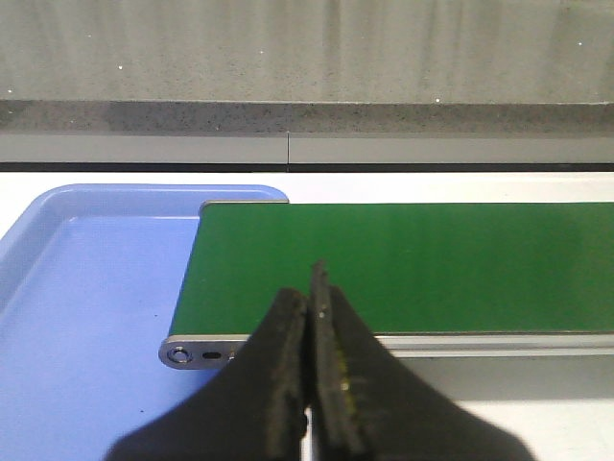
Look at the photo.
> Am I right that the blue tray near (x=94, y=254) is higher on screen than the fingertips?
Yes.
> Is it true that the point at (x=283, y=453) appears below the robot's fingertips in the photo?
Yes.
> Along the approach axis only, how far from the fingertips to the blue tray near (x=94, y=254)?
About 31.9 cm.
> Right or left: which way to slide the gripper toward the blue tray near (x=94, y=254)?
Left.
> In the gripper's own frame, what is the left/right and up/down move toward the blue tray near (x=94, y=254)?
20.0 cm to the left and 12.8 cm down.
